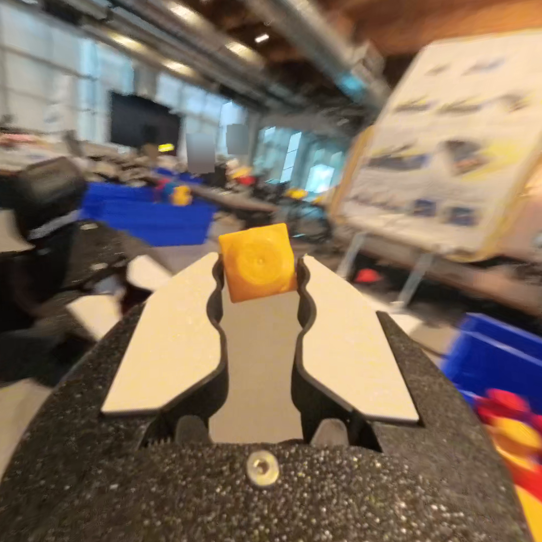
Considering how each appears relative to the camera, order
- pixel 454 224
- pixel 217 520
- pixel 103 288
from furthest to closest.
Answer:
pixel 454 224 → pixel 103 288 → pixel 217 520

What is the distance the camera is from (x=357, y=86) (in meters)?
4.574

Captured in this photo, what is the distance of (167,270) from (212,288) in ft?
0.591

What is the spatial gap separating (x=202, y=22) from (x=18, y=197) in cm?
570.8

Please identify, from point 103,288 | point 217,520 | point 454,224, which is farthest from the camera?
point 454,224

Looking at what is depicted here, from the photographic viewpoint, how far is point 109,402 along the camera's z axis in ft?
0.198

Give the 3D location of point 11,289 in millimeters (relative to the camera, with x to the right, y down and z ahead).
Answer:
(-241, 17, 245)

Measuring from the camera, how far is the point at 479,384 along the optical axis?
36.7 centimetres

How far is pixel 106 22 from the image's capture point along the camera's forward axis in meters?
4.732

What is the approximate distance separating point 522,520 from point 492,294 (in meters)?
1.693

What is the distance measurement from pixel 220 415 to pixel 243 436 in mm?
28

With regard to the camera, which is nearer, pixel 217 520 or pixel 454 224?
pixel 217 520

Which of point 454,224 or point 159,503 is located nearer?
point 159,503

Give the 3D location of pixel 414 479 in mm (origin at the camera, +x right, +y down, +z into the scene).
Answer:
(24, 36, 48)

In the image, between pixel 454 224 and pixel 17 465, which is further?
pixel 454 224

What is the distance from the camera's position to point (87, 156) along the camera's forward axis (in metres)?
3.739

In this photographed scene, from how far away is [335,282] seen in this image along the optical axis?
0.340ft

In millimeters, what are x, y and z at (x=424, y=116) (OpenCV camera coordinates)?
(310, -314, 578)

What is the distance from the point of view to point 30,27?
4.514 meters

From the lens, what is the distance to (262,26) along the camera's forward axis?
14.431 ft

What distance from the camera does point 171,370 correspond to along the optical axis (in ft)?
0.224

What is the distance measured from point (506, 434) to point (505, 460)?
20 mm

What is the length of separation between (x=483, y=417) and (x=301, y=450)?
32.2 cm
